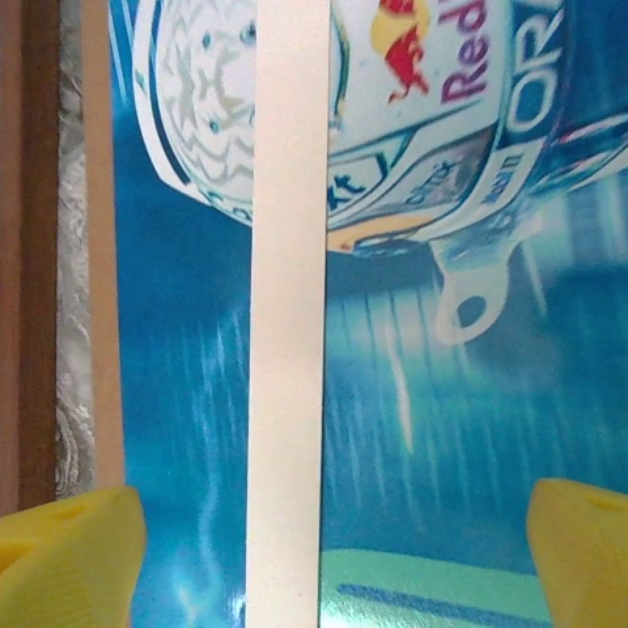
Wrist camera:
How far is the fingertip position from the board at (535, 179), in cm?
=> 8.6 cm.
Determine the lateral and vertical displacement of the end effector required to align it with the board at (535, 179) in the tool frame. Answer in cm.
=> Right by 4.7 cm, up by 5.0 cm.
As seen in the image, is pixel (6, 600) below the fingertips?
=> Yes.
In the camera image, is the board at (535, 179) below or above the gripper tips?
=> Above.
